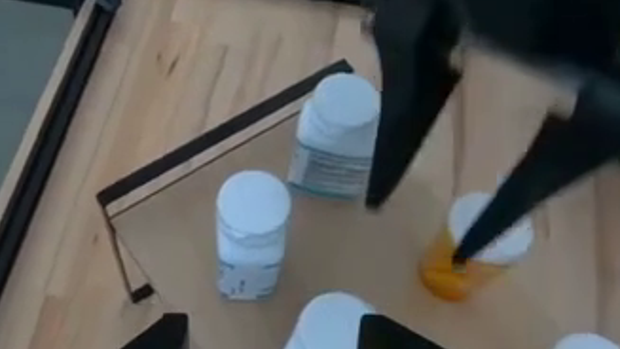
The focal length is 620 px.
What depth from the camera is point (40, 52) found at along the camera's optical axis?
67.00 inches

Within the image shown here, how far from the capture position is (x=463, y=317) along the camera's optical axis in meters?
0.394

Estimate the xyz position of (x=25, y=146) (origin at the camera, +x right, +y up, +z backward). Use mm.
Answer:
(-281, 28, -581)

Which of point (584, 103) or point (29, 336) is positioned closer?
point (584, 103)

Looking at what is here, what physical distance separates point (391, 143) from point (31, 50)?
169.0cm

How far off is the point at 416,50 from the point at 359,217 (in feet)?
0.612

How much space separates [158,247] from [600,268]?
0.422m

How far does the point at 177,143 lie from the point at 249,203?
0.312 meters

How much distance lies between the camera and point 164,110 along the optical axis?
0.629 meters

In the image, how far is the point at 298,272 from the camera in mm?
394

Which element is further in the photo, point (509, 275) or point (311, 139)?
point (509, 275)

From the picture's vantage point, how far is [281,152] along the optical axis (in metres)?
0.441

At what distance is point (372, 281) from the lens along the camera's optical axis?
39.8 centimetres

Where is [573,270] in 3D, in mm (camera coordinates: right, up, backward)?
(239, -90, -592)

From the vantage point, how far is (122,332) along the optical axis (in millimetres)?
500

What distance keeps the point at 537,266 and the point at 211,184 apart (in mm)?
335

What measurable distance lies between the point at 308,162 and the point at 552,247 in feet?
1.035

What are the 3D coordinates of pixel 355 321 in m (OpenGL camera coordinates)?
(0.021, -0.071, -0.294)

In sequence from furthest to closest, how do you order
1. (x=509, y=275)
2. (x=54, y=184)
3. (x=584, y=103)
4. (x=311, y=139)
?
(x=54, y=184), (x=509, y=275), (x=311, y=139), (x=584, y=103)

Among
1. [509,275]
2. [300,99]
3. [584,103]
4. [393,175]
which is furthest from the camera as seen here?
[300,99]

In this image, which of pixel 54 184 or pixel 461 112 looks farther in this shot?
pixel 461 112

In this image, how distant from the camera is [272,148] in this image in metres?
0.440

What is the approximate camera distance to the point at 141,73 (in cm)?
65.1
